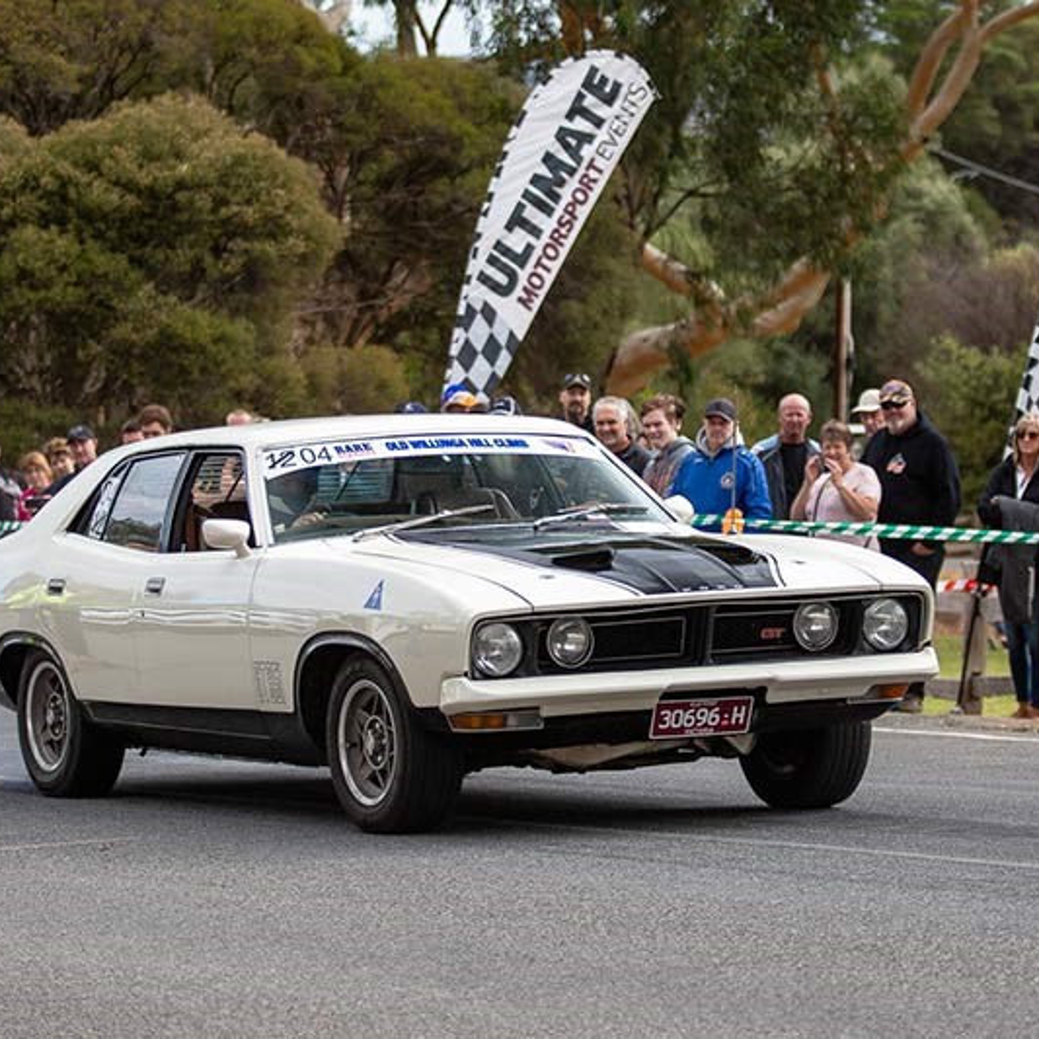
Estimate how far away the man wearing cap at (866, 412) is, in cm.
2200.8
